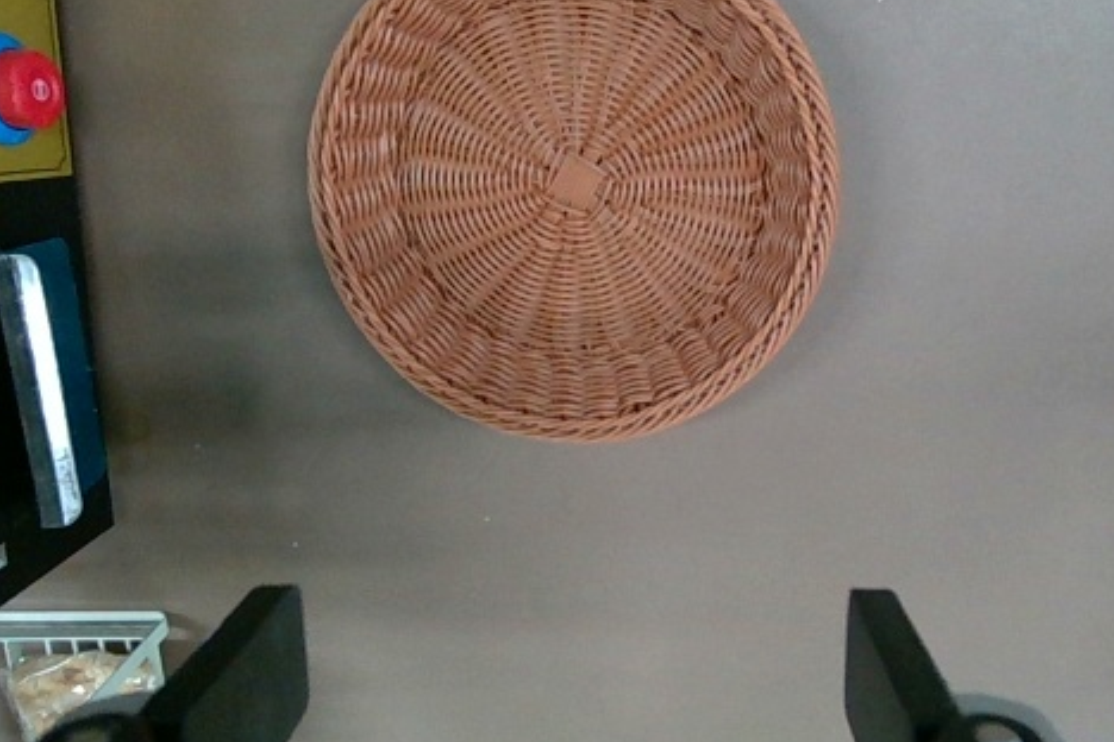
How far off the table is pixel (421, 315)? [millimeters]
About 29mm.
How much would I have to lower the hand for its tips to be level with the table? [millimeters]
About 413mm.
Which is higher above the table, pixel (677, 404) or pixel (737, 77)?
Pixel (677, 404).
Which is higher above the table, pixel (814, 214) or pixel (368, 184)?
Pixel (814, 214).
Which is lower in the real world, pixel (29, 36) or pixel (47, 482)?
Pixel (29, 36).
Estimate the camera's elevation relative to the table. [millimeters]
About 557mm.
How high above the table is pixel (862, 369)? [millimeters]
About 0mm.
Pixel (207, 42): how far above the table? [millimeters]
About 0mm.
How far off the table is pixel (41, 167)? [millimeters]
About 50mm.
